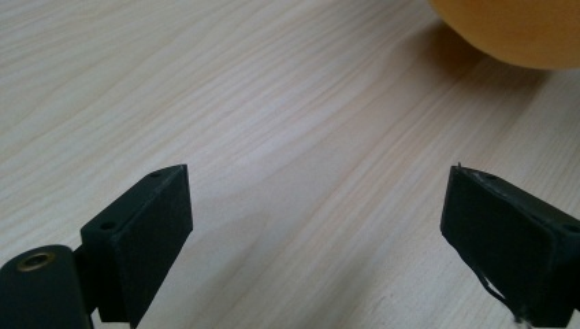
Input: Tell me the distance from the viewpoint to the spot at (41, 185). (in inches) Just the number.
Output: 5.3
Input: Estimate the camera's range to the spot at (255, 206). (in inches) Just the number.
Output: 5.4
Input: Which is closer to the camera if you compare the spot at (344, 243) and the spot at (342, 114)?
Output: spot at (344, 243)
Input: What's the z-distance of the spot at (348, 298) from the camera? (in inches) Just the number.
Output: 4.8
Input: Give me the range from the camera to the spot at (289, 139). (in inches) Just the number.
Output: 6.2
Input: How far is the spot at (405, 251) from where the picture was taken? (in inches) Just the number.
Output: 5.2
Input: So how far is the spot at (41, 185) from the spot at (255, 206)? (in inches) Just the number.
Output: 3.9
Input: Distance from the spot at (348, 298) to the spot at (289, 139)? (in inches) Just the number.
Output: 3.2
